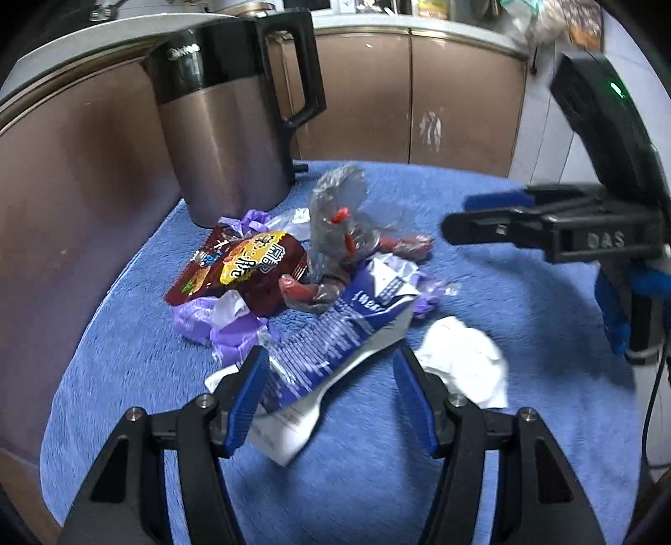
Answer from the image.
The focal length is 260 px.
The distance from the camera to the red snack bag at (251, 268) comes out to 17 cm.
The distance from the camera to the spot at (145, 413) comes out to 6 cm.
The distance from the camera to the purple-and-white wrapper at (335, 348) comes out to 14 cm.
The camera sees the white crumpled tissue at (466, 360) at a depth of 13 cm.
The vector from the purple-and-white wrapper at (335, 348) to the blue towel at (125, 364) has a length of 19 cm.
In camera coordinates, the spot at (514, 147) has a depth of 74 cm.
